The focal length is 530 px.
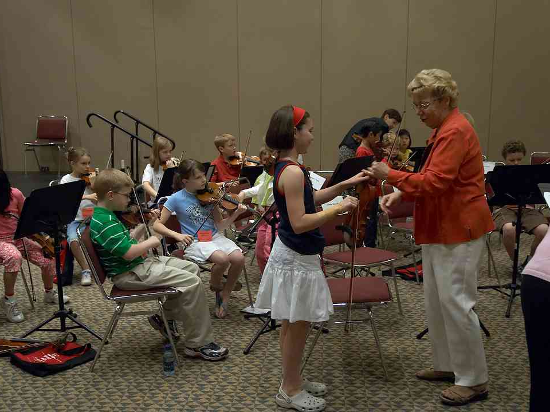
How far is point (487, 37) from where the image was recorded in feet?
27.7

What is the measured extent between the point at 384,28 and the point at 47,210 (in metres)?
6.73

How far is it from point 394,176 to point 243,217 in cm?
235

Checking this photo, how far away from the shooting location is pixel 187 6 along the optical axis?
8.62 metres

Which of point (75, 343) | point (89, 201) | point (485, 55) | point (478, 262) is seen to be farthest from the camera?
point (485, 55)

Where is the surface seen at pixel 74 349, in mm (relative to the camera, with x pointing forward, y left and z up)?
(3273, 1224, -881)

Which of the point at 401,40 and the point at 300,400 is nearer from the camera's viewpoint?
the point at 300,400

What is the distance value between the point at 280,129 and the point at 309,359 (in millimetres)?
1546

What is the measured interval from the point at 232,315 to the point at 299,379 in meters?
1.34

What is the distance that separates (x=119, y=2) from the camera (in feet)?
28.4

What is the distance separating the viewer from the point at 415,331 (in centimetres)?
357

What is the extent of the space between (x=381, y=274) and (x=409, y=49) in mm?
5057

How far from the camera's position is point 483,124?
8696mm

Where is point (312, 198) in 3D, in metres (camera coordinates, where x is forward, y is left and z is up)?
(2.45, -0.17, 0.04)

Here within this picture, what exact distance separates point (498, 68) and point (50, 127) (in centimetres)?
735

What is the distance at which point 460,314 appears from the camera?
2.55 meters

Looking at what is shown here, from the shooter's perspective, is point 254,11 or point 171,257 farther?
point 254,11

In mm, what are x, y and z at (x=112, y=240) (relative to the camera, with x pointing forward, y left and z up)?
(2982, 906, -193)

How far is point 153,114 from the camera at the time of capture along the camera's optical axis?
897 centimetres

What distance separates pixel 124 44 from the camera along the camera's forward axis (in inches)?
345

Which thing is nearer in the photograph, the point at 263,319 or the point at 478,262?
the point at 478,262

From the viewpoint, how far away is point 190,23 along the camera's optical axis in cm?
867

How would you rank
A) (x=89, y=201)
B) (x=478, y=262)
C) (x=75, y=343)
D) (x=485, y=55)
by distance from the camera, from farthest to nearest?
(x=485, y=55), (x=89, y=201), (x=75, y=343), (x=478, y=262)
